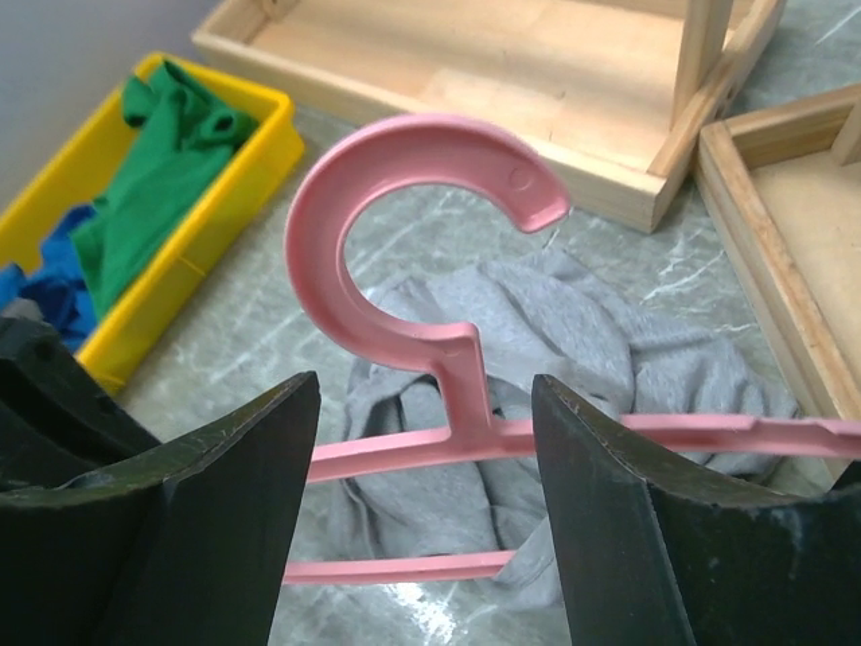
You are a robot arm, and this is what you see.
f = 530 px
Report the depth value at the curved hook. I need it in inches. Roughly is fine. Format: JSON
=> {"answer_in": 5}
